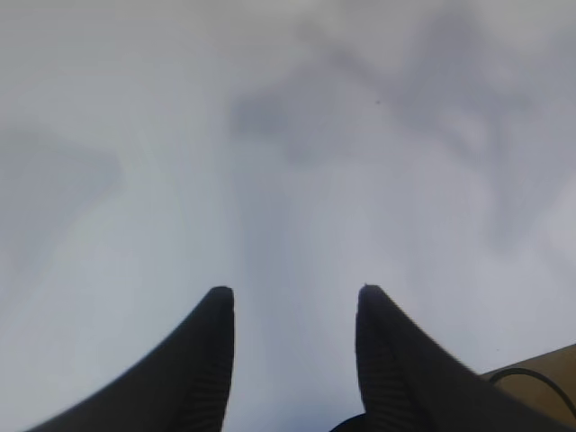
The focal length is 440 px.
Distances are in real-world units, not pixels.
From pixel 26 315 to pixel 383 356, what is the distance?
0.241 m

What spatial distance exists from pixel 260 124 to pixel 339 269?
0.110 metres

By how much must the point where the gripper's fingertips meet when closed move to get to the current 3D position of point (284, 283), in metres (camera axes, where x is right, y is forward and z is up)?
(-0.004, 0.171, -0.023)

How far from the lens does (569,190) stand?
1.101 ft

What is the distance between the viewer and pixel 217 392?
97mm

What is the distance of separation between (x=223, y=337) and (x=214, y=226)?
183 mm

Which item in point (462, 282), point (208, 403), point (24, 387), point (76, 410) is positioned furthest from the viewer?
point (462, 282)

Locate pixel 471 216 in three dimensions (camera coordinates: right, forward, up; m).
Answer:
(0.131, 0.319, -0.011)

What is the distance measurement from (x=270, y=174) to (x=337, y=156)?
0.154ft

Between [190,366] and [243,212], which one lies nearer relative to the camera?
[190,366]

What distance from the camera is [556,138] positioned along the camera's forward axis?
33.2 centimetres

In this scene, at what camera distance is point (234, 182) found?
28.3 centimetres

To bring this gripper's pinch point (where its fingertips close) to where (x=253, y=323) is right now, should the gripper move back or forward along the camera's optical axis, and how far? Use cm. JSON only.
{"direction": "forward", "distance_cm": 16.7}

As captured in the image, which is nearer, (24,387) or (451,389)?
(451,389)

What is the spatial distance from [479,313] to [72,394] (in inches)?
10.80

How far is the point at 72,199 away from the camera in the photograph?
0.263 meters

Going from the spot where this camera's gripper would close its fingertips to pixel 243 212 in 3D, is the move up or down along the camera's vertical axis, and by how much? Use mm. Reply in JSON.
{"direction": "up", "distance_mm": 24}

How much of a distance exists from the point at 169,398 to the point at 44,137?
0.235 m

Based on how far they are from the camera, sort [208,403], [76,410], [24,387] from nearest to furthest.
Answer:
[76,410]
[208,403]
[24,387]

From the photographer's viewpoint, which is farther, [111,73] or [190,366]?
[111,73]

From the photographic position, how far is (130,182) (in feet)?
0.884

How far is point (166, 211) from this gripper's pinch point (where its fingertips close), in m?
0.174

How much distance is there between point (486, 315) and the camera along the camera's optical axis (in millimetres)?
324

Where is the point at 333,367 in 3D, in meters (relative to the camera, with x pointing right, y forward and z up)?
(0.030, 0.300, -0.112)

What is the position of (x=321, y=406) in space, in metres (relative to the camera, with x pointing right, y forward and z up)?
(0.022, 0.298, -0.137)

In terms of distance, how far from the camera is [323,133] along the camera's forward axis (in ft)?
0.965

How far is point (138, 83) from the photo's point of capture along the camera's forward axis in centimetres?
26.9
